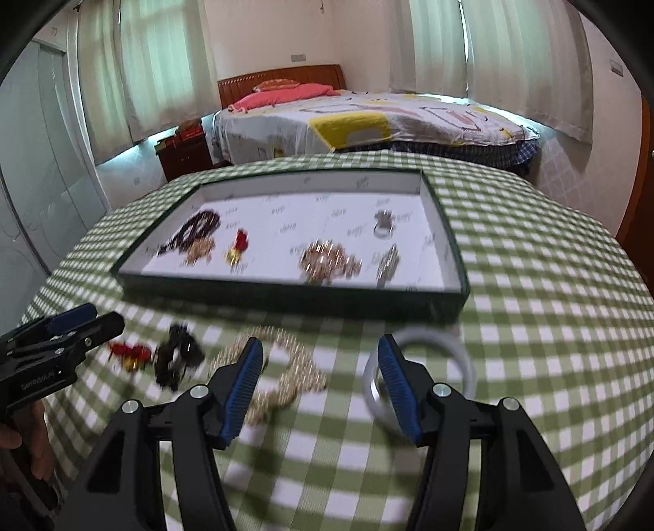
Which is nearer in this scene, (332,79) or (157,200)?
(157,200)

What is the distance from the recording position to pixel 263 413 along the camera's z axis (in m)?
0.13

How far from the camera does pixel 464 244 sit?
220mm

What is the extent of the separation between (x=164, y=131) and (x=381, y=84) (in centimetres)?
211.8

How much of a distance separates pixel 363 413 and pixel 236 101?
2650mm

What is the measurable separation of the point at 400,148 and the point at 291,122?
0.987 ft

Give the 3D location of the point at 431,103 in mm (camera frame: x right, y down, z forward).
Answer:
(608, -961, 1001)

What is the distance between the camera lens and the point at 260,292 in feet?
0.55

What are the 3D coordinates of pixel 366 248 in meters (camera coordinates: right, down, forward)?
(0.044, -0.030, 0.227)

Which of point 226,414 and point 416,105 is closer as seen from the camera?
point 226,414

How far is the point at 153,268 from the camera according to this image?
250 millimetres

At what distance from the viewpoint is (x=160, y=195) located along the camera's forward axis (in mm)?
469

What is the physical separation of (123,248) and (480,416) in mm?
459

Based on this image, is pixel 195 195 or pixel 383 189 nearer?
pixel 383 189

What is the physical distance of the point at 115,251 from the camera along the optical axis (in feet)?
1.02

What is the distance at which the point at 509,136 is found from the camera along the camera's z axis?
781mm

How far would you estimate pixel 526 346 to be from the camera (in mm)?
131

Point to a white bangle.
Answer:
(466, 363)
